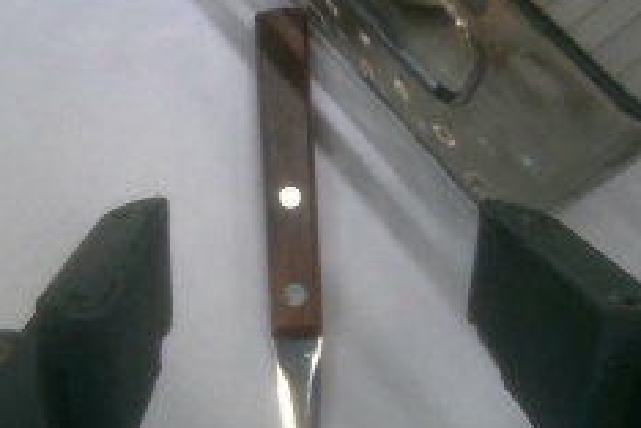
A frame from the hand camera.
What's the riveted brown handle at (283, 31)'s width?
1.4 cm.
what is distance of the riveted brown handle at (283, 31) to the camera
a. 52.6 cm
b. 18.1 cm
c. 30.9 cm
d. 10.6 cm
b
